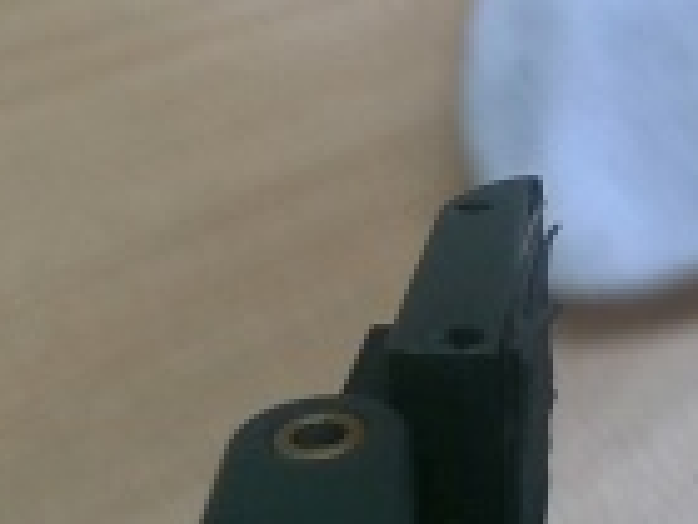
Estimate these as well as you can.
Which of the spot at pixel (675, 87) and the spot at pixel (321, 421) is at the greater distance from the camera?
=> The spot at pixel (675, 87).
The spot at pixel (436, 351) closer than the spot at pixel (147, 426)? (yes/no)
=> Yes.
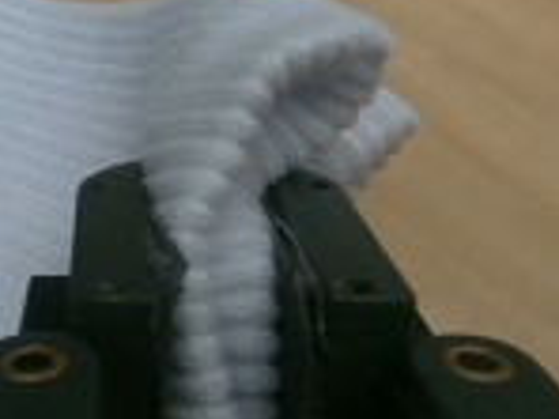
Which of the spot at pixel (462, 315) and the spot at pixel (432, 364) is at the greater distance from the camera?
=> The spot at pixel (462, 315).
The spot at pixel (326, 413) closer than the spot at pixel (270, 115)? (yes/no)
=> Yes.
